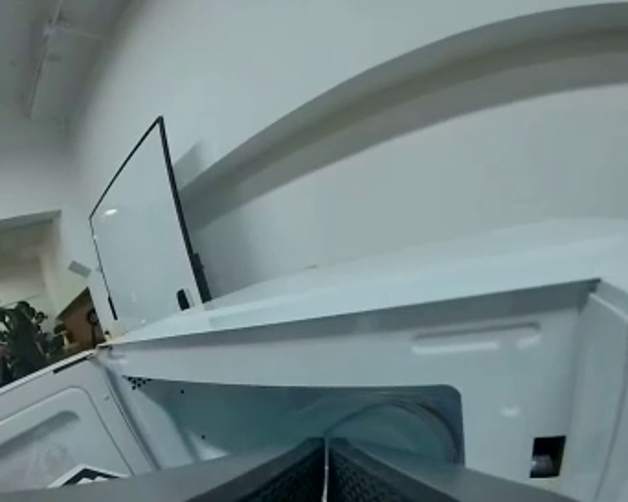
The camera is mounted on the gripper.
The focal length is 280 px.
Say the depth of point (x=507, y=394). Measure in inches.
2.8 in
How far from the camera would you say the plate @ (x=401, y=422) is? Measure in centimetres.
30.1 cm
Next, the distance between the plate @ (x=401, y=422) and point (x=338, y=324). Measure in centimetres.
29.5 cm
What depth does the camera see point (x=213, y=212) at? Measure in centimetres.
132.3 cm
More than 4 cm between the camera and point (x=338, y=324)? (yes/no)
yes
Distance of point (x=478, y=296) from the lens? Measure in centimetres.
7.5 cm
